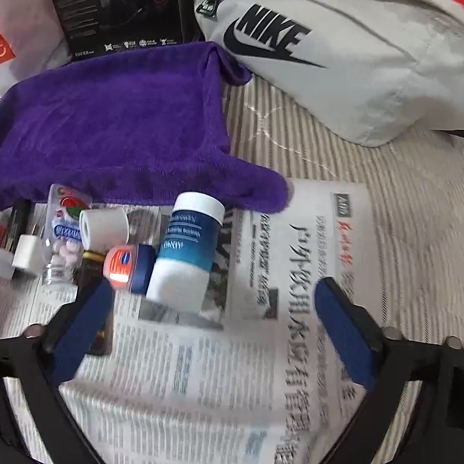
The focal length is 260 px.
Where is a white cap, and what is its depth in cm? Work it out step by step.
Position in the image: (200, 202)
Opposite edges: (176, 198), (224, 213)
Apparent size = √((224 - 176)² + (213 - 198)²) = 50 px
Real size ≈ 3.4 cm
Distance = focal length × real size / apparent size = 260 × 3.4 / 50 = 17.7 cm
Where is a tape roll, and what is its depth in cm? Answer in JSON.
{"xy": [105, 229], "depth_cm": 16.5}
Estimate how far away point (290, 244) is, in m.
0.18
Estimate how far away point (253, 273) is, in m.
0.17
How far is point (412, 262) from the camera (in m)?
0.17
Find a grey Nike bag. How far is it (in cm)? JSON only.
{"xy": [333, 19], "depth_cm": 16.1}
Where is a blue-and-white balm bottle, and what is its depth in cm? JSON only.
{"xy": [181, 272], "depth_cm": 14.6}
